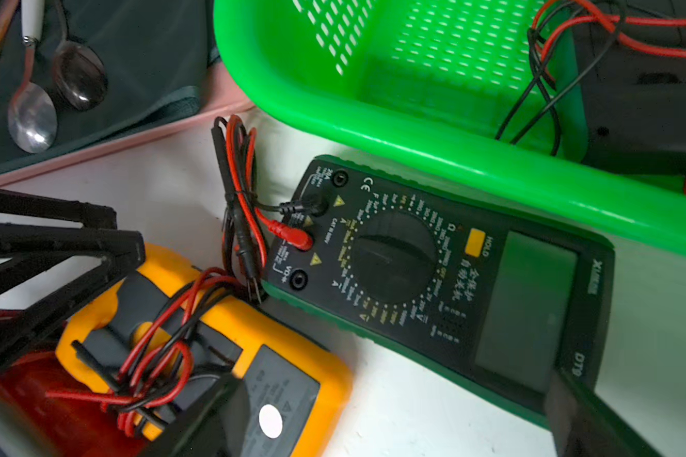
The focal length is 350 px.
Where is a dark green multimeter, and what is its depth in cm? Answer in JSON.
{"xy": [477, 288], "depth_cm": 16.7}
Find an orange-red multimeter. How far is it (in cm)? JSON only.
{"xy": [294, 378], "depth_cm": 15.6}
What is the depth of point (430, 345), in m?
0.163
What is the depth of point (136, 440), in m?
0.159
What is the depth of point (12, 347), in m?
0.125
